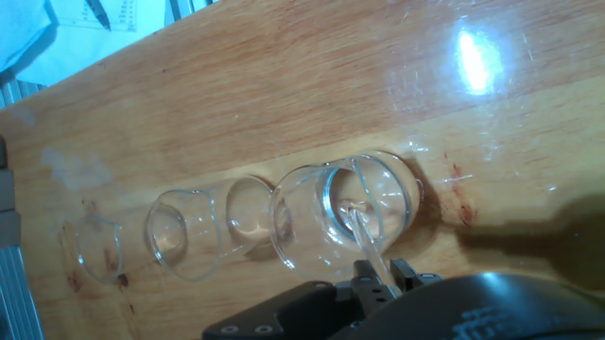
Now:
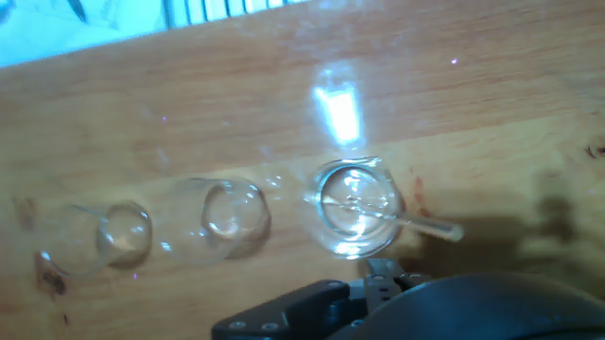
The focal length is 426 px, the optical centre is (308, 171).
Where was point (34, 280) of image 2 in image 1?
[105, 274]
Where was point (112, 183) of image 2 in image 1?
[150, 185]
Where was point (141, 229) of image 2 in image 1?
[178, 229]
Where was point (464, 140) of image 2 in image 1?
[516, 110]
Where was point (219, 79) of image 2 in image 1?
[225, 68]
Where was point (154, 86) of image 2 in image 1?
[170, 84]
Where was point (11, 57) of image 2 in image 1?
[62, 70]
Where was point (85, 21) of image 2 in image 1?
[108, 28]
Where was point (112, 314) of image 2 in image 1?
[164, 309]
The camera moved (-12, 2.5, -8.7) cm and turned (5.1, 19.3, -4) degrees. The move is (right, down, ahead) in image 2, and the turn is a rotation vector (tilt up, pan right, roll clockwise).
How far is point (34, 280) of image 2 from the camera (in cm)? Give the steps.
Match in image 1: (105, 274)
Lens distortion: small
With the camera's turn undone = (105, 274) rotated by (-5.1, -19.3, 4) degrees = (-137, 326)
Parallax in x = -137 - 34 = -171 px
Pixels from centre = -137 - 308 = -445 px
Depth = (focal length · move right - pixels from centre · move ahead) / parallax = (426 · (-12) - (-445) · (-8.7)) / (-171) = (-5112 - 3871.5) / (-171) = -8983.5 / (-171) = 52.5 cm
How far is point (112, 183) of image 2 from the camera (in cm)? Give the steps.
Match in image 1: (150, 185)
Lens distortion: small
With the camera's turn undone = (150, 185) rotated by (-5.1, -19.3, 4) degrees = (-49, 211)
Parallax in x = -49 - 112 = -161 px
Pixels from centre = -49 - 308 = -357 px
Depth = (focal length · move right - pixels from centre · move ahead) / parallax = (426 · (-12) - (-357) · (-8.7)) / (-161) = (-5112 - 3105.9) / (-161) = -8217.9 / (-161) = 51.0 cm
